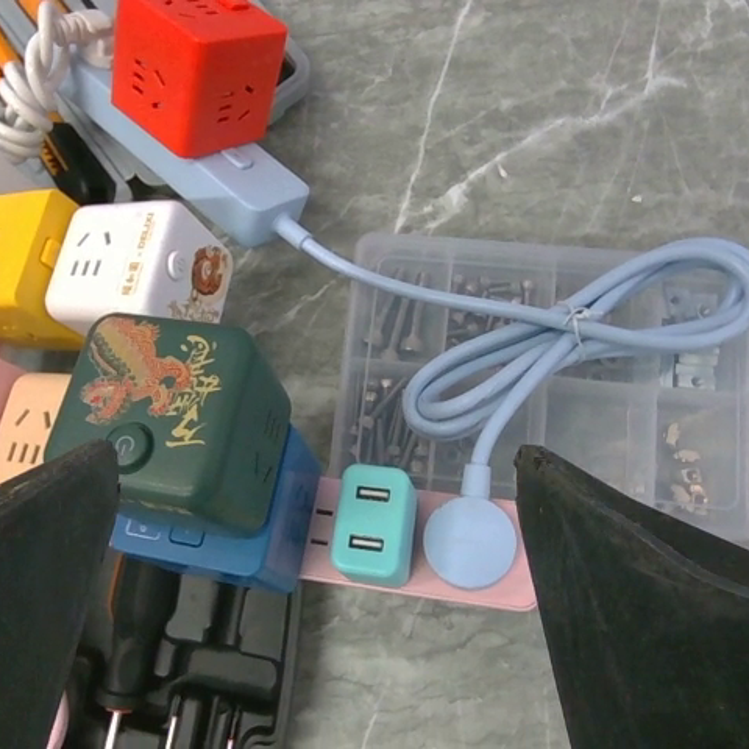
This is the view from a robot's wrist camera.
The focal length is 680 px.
(1) State whether the teal USB adaptor lies to the right or left of the plug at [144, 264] as seen in the image.
Solution: right
(2) If the gripper heads right from where it is now, is it moving toward the green cube at [177, 394]? (yes/no)
Solution: no
(3) To reach the teal USB adaptor, which vertical direction in the picture must the plug travel?
Solution: down
(4) Toward the plug, does the green cube at [177, 394] need to move up or down in the image?
Solution: up
